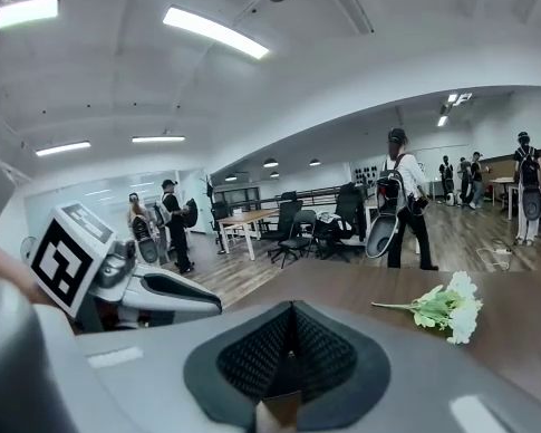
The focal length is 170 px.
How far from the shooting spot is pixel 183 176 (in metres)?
5.396

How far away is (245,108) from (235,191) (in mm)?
2736

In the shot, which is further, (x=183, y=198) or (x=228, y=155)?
(x=183, y=198)

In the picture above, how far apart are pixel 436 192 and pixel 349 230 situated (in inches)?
187.40

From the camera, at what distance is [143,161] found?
439.6 cm

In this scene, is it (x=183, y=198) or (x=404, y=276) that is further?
(x=183, y=198)

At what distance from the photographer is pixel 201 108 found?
416.0cm

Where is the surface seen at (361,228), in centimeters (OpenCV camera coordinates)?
(157.4, 20.0, 264.1)

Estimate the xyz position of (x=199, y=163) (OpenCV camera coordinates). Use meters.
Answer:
(-2.436, -1.781, 5.485)

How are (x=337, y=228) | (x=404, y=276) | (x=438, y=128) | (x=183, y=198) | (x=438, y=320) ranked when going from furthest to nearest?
1. (x=183, y=198)
2. (x=438, y=128)
3. (x=337, y=228)
4. (x=404, y=276)
5. (x=438, y=320)

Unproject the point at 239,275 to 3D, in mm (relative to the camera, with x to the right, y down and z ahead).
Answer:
(-513, 932, 2625)

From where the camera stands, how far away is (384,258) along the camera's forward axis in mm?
2084

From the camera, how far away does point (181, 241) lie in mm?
3237

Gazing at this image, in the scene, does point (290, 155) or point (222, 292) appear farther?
point (290, 155)

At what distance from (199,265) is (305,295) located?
3.412 m

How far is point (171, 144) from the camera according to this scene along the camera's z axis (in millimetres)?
4811

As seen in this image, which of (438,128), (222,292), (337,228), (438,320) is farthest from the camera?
(438,128)

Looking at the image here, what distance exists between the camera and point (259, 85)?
3388 mm

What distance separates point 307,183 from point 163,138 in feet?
13.844

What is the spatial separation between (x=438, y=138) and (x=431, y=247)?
3848mm

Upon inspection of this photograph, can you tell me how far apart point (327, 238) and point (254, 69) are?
3.733m

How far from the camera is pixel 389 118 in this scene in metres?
3.762

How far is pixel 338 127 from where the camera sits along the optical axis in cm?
431.2
